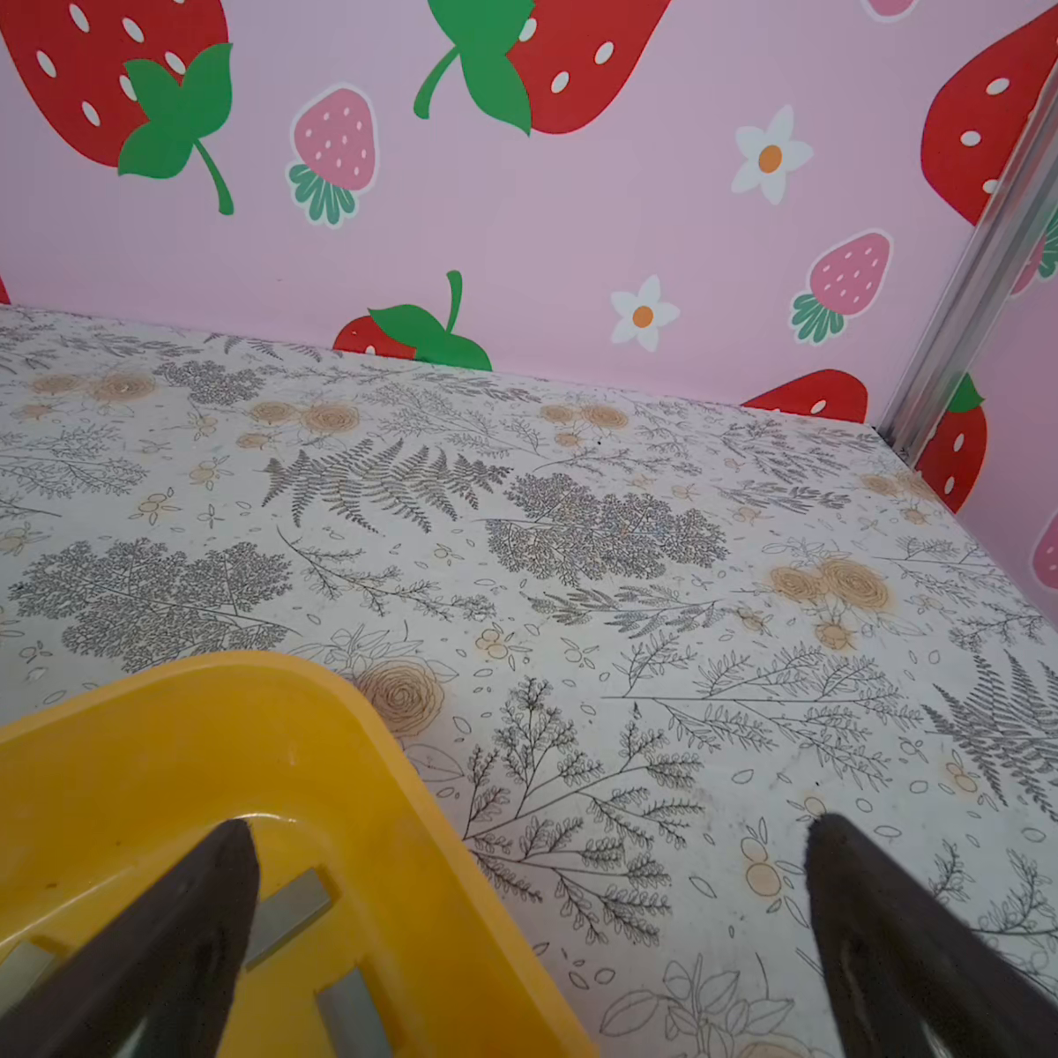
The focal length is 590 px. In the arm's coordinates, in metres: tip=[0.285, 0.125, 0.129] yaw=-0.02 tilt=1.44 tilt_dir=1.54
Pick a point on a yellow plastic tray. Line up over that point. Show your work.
Yellow plastic tray: pixel (246, 664)
Spot straight below the gripper: (493, 1017)
Offset right in the picture ≈ -0.081 m
Offset up in the picture ≈ 0.076 m
Picture right, in the arm's axes = (cos(yaw), sin(yaw)) = (cos(-0.02), sin(-0.02)) = (1.000, -0.020)
Picture up, in the arm's axes = (-sin(yaw), cos(yaw)) = (0.020, 1.000)
Move = offset right × picture right + offset up × picture up = -0.081 × (1.000, -0.020) + 0.076 × (0.020, 1.000) = (-0.079, 0.078) m
Target = tip + move = (0.285, 0.125) + (-0.079, 0.078) = (0.206, 0.203) m
Length of the move = √((-0.079)² + 0.078²) = 0.111 m
Lined up before the move (within 0.02 m)? 0.111 ≥ 0.02, so no
